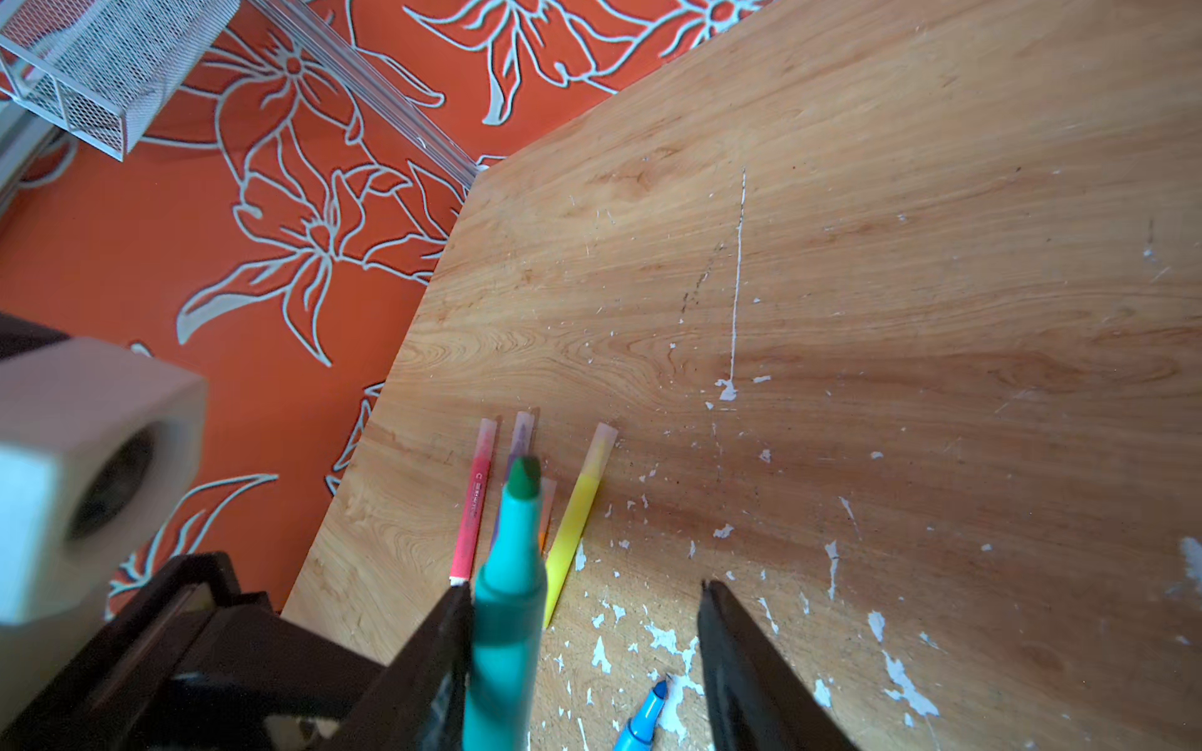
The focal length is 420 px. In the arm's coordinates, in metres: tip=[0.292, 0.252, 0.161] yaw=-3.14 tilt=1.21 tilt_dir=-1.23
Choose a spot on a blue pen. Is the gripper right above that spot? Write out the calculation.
Blue pen: at (640, 726)
Spot straight below the gripper: (591, 606)
Gap right in the image ≈ -0.084 m, after correcting for the viewing angle (in raw pixels, the point is right of the landing spot)
Gap up in the image ≈ -0.029 m
Image right, in the arm's axes = (cos(yaw), sin(yaw)) = (cos(-3.14), sin(-3.14)) = (-1.000, -0.002)
Image up, in the arm's axes = (-sin(yaw), cos(yaw)) = (0.002, -1.000)
Move = gap right × image right + gap up × image up = -0.084 × (-1.000, -0.002) + (-0.029) × (0.002, -1.000) = (0.084, 0.029) m
Target = tip + move = (0.292, 0.252) + (0.084, 0.029) = (0.376, 0.281) m
Distance to move = √(0.084² + 0.029²) = 0.089 m
Lined up (within 0.02 m)? 0.089 ≥ 0.02, so no
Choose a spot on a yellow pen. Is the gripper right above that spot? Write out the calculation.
Yellow pen: at (570, 533)
Spot straight below the gripper: (591, 606)
Gap right in the image ≈ -0.135 m
Gap up in the image ≈ 0.064 m
Image right, in the arm's axes = (cos(yaw), sin(yaw)) = (cos(-3.14), sin(-3.14)) = (-1.000, -0.002)
Image up, in the arm's axes = (-sin(yaw), cos(yaw)) = (0.002, -1.000)
Move = gap right × image right + gap up × image up = -0.135 × (-1.000, -0.002) + 0.064 × (0.002, -1.000) = (0.135, -0.064) m
Target = tip + move = (0.292, 0.252) + (0.135, -0.064) = (0.427, 0.188) m
Distance to move = √(0.135² + (-0.064)²) = 0.149 m
Lined up (within 0.02 m)? 0.149 ≥ 0.02, so no
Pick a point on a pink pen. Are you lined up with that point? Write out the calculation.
Pink pen: at (473, 504)
Spot straight below the gripper: (591, 606)
Gap right in the image ≈ -0.247 m
Gap up in the image ≈ 0.105 m
Image right, in the arm's axes = (cos(yaw), sin(yaw)) = (cos(-3.14), sin(-3.14)) = (-1.000, -0.002)
Image up, in the arm's axes = (-sin(yaw), cos(yaw)) = (0.002, -1.000)
Move = gap right × image right + gap up × image up = -0.247 × (-1.000, -0.002) + 0.105 × (0.002, -1.000) = (0.247, -0.105) m
Target = tip + move = (0.292, 0.252) + (0.247, -0.105) = (0.539, 0.147) m
Distance to move = √(0.247² + (-0.105)²) = 0.268 m
Lined up (within 0.02 m)? 0.268 ≥ 0.02, so no
